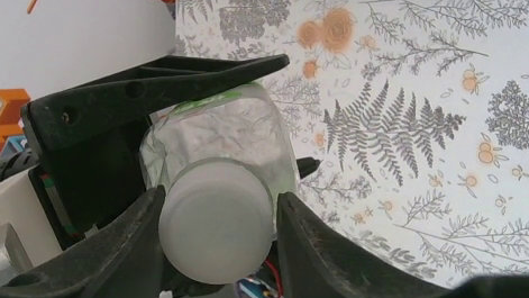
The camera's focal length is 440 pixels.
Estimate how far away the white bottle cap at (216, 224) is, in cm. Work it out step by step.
Physical span ≈ 3.8 cm
Edges: (216, 159), (216, 283)
Span in pixels = 283 − 159 = 124 px
Depth = focal length × physical span / span in pixels = 440 × 3.8 / 124 = 13.5 cm
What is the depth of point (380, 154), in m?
0.44
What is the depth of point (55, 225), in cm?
19.7
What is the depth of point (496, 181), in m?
0.35
